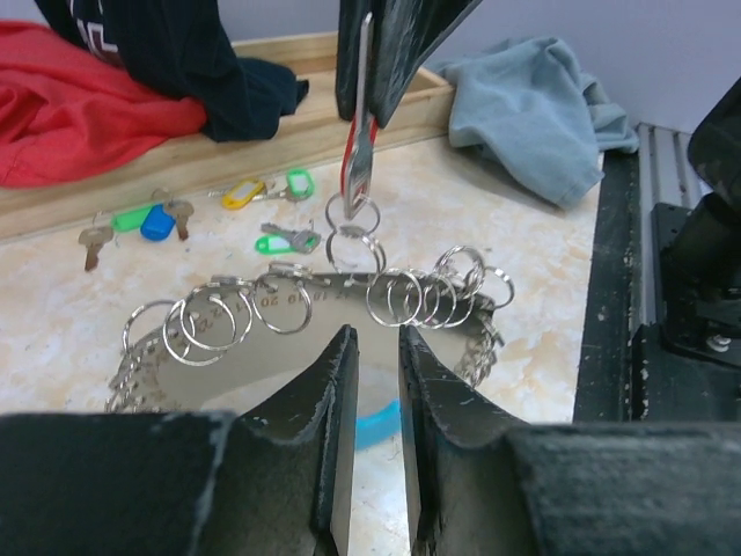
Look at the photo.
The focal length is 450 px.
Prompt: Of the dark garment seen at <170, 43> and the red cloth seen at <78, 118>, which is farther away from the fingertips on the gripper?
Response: red cloth

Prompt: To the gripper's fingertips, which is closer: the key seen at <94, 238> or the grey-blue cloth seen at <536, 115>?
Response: key

